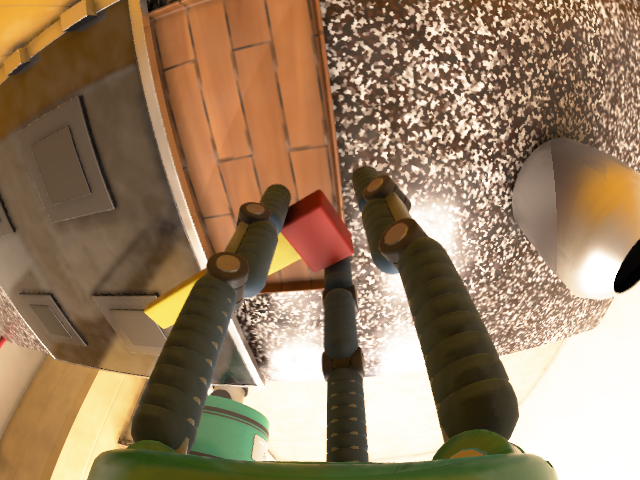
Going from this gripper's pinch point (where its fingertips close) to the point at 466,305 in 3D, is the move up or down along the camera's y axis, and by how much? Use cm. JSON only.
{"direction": "down", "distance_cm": 2.6}

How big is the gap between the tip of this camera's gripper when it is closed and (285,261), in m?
0.04

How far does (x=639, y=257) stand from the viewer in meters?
0.21

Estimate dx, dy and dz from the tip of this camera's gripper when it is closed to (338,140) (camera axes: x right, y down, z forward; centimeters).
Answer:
(1.5, -9.1, 13.2)

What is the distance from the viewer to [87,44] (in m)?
0.20

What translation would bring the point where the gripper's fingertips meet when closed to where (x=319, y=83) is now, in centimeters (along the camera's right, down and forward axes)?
(-0.4, -14.0, 9.8)

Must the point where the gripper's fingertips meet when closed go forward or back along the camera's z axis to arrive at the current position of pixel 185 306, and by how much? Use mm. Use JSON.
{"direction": "back", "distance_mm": 84}

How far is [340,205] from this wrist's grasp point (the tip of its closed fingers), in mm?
156

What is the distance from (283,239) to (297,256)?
14 millimetres

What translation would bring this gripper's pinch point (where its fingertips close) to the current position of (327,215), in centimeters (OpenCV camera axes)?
(0.0, -0.1, -1.4)

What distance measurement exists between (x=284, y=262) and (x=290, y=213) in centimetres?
3.5

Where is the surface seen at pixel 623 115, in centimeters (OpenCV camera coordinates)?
(42.6, -17.5, 24.3)

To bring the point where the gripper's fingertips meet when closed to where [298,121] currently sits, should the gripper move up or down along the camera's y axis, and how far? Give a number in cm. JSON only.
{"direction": "up", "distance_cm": 10.7}

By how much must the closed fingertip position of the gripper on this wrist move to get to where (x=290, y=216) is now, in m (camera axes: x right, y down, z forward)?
(-0.019, -0.001, -0.008)

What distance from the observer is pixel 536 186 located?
0.27 m

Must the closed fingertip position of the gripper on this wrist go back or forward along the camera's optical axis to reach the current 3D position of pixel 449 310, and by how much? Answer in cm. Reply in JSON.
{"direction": "back", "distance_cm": 10.6}

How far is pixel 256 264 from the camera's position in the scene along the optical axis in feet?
0.35

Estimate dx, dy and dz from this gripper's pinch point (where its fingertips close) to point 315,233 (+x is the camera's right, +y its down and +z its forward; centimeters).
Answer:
(-0.6, 0.8, -0.9)

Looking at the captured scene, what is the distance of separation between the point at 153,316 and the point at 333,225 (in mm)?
166

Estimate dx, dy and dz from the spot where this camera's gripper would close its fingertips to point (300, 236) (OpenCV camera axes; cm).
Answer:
(-1.4, 0.9, -0.8)
